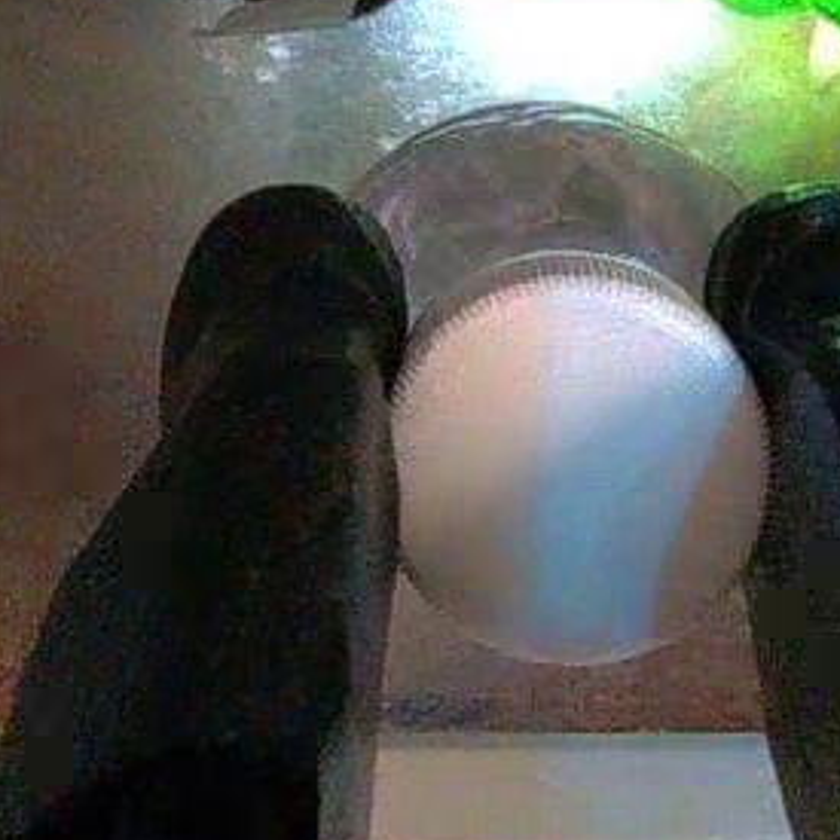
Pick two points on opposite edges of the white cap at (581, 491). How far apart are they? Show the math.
Physical span: about 2.7 cm
Edges: (581, 255), (581, 661)
Span in pixels = 661 - 255 = 406 px
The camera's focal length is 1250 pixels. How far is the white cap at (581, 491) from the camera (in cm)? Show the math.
Distance = focal length * physical span / span in pixels = 1250 * 2.7 / 406 = 8.3 cm
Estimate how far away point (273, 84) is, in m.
0.292
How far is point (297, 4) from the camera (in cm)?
29.1
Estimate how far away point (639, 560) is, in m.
0.082
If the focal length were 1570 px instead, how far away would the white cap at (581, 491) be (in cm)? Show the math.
Distance = focal length * physical span / span in pixels = 1570 * 2.7 / 406 = 10.4 cm
